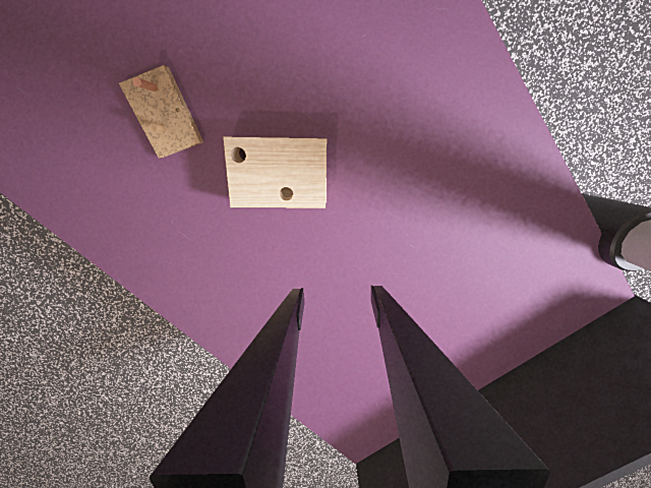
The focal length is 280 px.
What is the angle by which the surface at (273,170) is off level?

0 deg.

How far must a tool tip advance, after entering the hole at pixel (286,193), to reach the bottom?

2.1cm.

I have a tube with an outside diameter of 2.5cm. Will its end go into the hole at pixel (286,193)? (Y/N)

N.

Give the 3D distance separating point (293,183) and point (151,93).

17.8cm.

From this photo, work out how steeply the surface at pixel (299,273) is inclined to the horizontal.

0 deg.

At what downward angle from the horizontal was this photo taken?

69 deg.

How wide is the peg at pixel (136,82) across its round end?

0.8cm.

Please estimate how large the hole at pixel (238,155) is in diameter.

1.7cm.

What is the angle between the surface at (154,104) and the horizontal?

0 deg.

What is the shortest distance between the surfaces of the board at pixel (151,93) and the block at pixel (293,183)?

3.4cm.

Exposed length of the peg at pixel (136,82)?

3.1cm.

